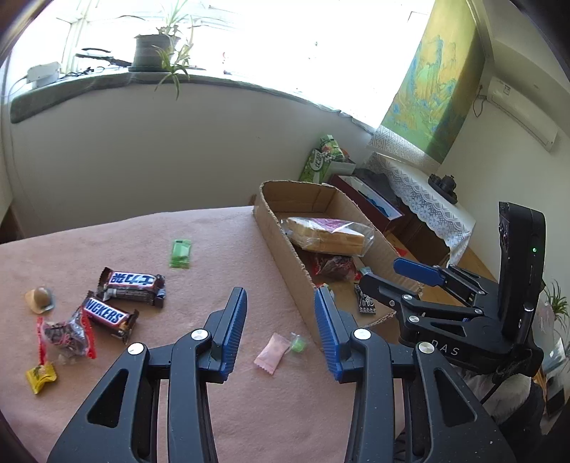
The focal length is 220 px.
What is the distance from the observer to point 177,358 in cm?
6.0

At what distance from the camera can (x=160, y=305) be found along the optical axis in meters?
0.200

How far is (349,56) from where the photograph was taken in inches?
51.41

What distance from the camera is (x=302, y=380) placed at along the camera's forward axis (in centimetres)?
19.0

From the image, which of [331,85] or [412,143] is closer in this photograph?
[412,143]

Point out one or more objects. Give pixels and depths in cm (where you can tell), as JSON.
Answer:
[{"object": "small yellow wrapped candy", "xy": [40, 376]}, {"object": "pale pink sachet", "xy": [272, 356], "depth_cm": 19.9}, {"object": "round tan sweet", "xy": [40, 298]}, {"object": "open brown cardboard box", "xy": [285, 264], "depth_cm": 27.1}, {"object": "small green wrapped candy", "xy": [297, 344], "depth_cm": 21.1}, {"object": "tabletop", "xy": [220, 246], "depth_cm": 29.5}]

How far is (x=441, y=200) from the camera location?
0.888 metres

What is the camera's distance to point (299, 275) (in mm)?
238

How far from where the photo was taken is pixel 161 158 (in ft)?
1.862

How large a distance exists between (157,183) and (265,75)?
3.693 feet

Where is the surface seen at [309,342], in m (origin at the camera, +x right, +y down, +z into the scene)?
(0.033, 0.120, 0.228)

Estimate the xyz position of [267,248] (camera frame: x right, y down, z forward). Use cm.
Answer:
(-1.9, 1.7, 32.2)

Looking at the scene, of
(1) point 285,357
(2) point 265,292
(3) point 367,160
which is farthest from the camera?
(3) point 367,160

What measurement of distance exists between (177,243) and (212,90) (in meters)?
0.498

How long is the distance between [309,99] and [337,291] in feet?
2.334

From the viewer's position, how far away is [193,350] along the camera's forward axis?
0.215 feet

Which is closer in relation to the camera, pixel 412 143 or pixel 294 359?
pixel 294 359

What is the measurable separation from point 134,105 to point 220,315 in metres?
0.618
